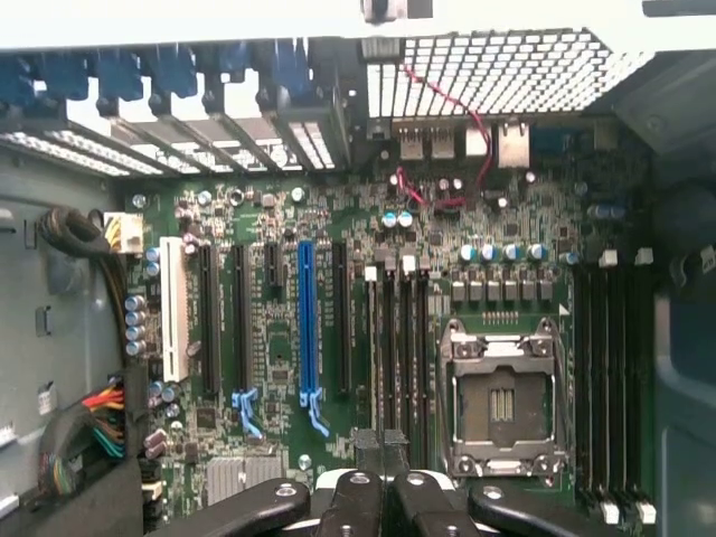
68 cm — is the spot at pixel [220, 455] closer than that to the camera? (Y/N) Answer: Y
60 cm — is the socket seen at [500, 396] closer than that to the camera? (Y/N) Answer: Y
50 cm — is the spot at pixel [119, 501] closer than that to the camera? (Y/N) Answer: Y
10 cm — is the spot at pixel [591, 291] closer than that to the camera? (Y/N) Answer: N
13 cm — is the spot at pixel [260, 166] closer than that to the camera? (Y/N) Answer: N
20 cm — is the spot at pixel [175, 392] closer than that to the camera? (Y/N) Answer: N
